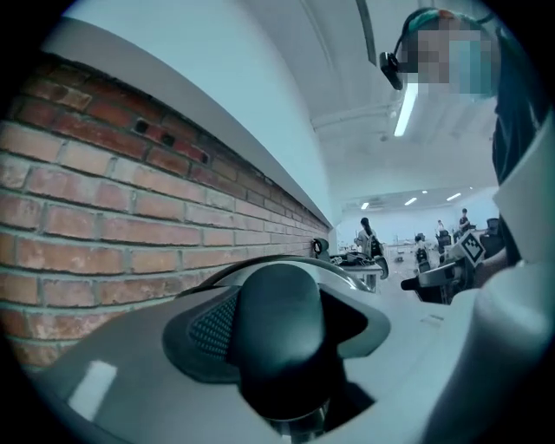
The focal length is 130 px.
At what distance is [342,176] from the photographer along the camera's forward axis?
2.821 m

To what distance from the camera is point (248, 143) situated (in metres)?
0.368

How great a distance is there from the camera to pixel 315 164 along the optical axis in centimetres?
126.6

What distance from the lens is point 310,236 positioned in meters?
1.386

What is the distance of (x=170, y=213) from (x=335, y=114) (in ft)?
7.224

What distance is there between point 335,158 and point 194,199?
11.205 feet

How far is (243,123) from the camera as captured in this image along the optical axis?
0.967 feet

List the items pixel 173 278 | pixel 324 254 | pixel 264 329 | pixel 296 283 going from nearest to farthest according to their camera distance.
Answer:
1. pixel 264 329
2. pixel 296 283
3. pixel 173 278
4. pixel 324 254

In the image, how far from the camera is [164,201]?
24.4 cm

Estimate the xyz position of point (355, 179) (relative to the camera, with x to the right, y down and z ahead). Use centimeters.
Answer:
(180.1, -99.7, 267.5)

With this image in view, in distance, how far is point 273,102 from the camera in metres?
0.485

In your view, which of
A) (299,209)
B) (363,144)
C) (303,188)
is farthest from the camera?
(363,144)

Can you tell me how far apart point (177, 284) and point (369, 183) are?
3.394m

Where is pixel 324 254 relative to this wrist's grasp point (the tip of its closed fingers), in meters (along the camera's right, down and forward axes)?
(0.533, 0.313, 1.298)

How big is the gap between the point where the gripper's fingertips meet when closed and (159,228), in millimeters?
295

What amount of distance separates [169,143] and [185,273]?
33.1cm

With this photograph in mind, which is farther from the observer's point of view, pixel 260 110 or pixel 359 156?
pixel 359 156

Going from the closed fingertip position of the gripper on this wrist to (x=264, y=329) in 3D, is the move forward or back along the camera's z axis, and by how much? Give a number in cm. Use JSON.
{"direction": "back", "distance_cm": 3.4}

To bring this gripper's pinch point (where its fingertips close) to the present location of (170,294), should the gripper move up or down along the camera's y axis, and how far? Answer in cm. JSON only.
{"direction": "down", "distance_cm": 11.1}

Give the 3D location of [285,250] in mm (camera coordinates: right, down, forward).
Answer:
(54, 172, 791)

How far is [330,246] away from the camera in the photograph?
2889 millimetres

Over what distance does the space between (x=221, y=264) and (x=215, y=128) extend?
395mm

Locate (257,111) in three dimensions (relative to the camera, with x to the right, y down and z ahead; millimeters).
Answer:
(-64, -373, 360)

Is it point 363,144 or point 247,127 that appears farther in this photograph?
point 363,144

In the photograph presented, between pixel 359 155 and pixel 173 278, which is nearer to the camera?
pixel 173 278

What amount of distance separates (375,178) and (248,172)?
3.122m

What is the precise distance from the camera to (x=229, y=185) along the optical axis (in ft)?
1.418
